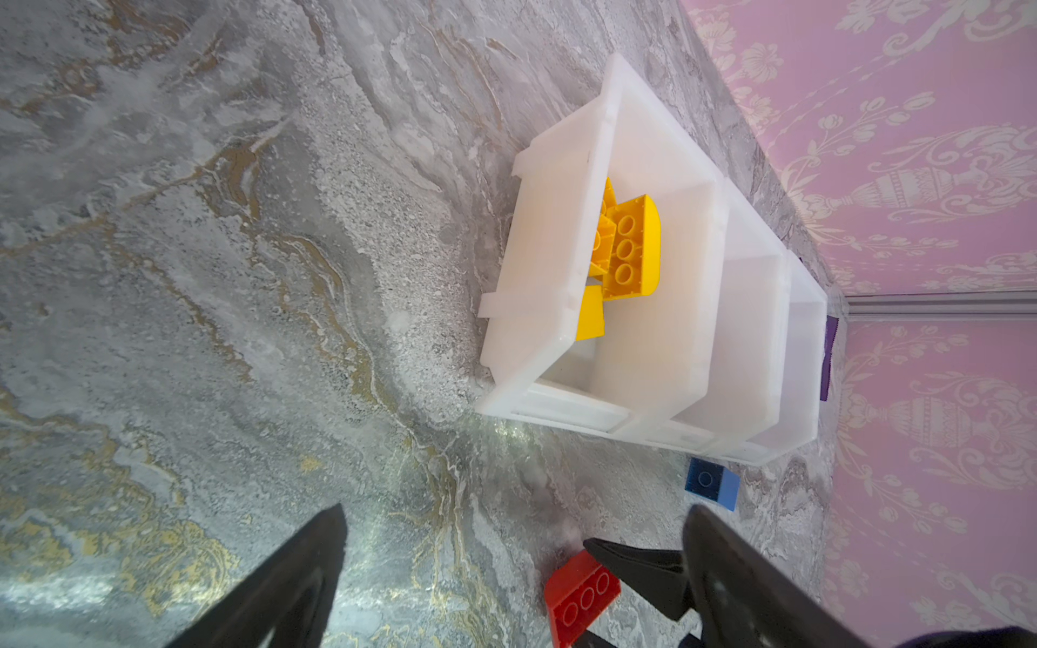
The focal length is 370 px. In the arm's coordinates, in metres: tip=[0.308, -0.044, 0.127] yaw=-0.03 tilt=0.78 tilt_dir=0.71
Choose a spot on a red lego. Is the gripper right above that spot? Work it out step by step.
Red lego: pixel (581, 590)
Going straight down, the gripper lands at: (375, 429)
Offset right in the image ≈ 0.131 m
Offset up in the image ≈ -0.117 m
Image right, in the arm's axes = (cos(yaw), sin(yaw)) = (cos(-0.03), sin(-0.03)) = (1.000, -0.030)
Image up, in the arm's axes = (-sin(yaw), cos(yaw)) = (0.030, 1.000)
Move = offset right × image right + offset up × image up = 0.131 × (1.000, -0.030) + (-0.117) × (0.030, 1.000) = (0.127, -0.121) m
Target = tip + move = (0.308, -0.044) + (0.127, -0.121) = (0.435, -0.165) m
Length of the move = √(0.127² + (-0.121)²) = 0.175 m
Lined up (within 0.02 m)? 0.175 ≥ 0.02, so no
